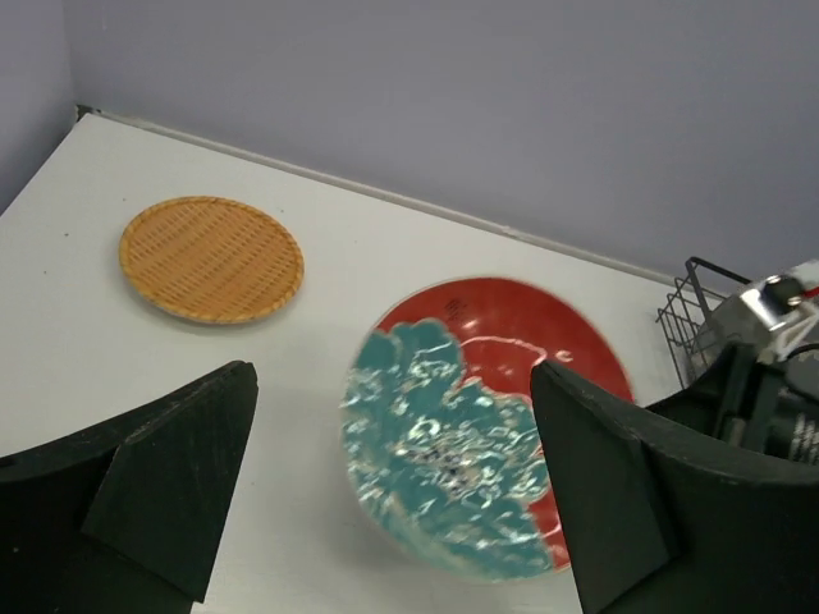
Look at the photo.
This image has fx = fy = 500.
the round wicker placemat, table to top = 1.9 cm
